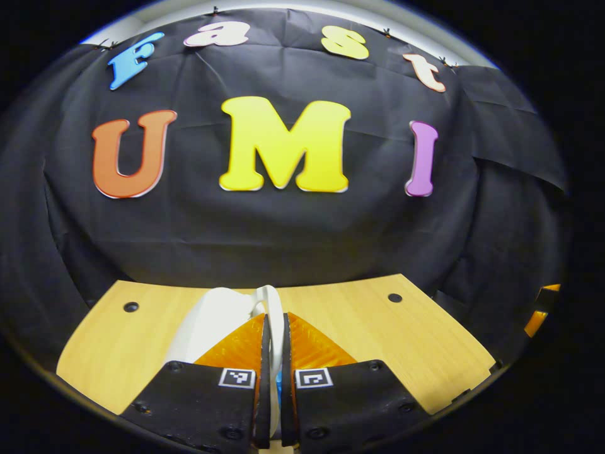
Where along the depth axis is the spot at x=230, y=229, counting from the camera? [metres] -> 0.501m
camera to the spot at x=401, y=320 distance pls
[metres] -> 0.473m
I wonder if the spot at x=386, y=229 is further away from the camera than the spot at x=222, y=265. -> Yes
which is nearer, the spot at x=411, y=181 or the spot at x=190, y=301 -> The spot at x=190, y=301
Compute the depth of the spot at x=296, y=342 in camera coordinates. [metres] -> 0.094m
